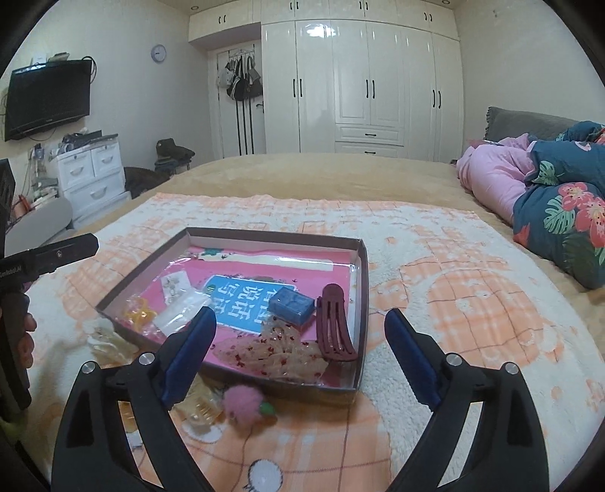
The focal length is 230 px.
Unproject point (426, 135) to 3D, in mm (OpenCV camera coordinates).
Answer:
(1429, -1282, 2115)

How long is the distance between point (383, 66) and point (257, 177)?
223.1 cm

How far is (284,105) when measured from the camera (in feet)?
7.33

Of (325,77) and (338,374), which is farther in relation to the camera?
(325,77)

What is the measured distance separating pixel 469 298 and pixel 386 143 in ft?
8.15

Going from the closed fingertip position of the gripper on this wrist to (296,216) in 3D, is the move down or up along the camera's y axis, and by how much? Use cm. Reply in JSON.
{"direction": "up", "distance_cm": 10.4}

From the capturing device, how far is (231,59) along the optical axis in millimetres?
2351

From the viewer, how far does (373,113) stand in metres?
2.13

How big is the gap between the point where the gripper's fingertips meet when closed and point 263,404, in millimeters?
82

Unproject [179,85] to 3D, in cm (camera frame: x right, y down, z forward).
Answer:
(-144.9, -196.8, 200.0)

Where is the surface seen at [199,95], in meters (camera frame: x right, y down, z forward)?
(-1.375, -2.111, 2.455)

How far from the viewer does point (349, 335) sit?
222 mm

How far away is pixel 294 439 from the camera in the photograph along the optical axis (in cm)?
13.2

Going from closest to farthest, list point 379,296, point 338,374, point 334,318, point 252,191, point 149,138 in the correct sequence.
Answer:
point 338,374 < point 334,318 < point 379,296 < point 252,191 < point 149,138

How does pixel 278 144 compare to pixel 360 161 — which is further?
pixel 278 144

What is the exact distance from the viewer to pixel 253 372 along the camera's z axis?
155mm

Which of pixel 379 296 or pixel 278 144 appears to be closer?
pixel 379 296

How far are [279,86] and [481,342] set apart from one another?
2.75 metres

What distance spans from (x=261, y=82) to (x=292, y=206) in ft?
9.53

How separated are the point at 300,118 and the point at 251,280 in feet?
8.14

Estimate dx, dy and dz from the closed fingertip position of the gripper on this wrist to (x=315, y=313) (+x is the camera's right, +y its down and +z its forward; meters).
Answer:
(0.015, 0.031, 0.107)

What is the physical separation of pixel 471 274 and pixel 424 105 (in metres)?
2.59

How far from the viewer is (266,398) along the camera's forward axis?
0.17 meters

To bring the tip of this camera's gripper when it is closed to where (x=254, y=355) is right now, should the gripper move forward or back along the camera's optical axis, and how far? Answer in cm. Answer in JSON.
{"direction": "forward", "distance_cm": 3.8}

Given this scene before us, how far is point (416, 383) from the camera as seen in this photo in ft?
0.23

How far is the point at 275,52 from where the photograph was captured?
1898mm

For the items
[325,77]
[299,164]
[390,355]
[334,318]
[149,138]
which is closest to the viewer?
[390,355]
